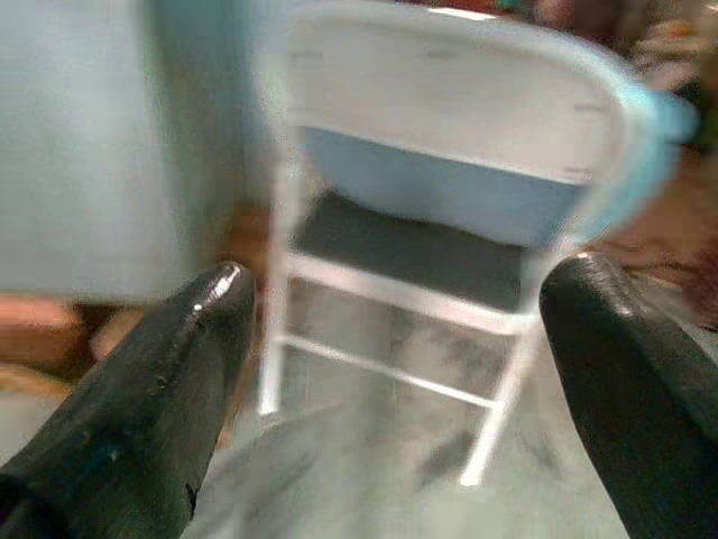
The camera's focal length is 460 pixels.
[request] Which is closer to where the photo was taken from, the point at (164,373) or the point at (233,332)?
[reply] The point at (164,373).
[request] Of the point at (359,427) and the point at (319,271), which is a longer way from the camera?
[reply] The point at (359,427).
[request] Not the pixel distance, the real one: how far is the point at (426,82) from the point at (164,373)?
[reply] Roughly 45 cm.
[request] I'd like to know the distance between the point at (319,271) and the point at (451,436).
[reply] Roughly 46 cm.
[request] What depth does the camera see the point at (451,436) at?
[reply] Roughly 87 cm.
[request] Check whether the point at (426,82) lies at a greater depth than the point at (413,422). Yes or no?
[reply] No.
